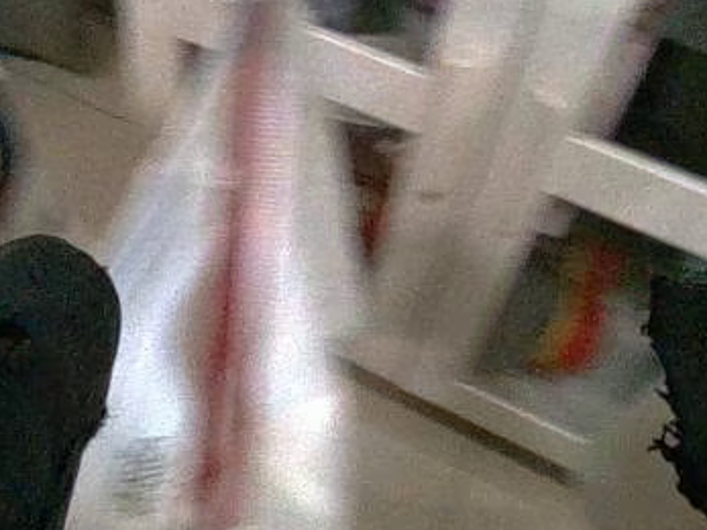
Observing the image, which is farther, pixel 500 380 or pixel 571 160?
pixel 500 380

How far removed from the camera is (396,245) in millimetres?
837

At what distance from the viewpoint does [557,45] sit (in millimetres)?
604

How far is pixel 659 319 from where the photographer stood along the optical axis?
0.102 metres

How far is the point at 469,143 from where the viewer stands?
701 mm

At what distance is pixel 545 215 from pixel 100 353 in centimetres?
68.9

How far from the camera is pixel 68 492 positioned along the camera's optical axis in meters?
0.079

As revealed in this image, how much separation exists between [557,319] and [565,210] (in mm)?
204

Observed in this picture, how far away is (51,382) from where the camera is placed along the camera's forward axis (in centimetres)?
7.9

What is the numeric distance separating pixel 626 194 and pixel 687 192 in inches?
1.83

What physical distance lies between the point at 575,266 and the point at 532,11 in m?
0.355

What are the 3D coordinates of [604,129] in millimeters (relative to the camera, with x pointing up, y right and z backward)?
(111, 204, -671)

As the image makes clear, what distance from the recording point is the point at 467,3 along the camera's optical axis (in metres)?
0.602

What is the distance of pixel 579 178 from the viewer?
68.8 cm

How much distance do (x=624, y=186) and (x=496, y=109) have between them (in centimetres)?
12.4

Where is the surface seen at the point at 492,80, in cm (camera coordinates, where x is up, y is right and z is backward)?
(14.6, 10.9, -64.6)

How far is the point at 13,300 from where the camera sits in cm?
7.7

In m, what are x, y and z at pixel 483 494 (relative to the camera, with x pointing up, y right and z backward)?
(-0.261, 0.149, -0.968)

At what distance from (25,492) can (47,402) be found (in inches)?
0.40
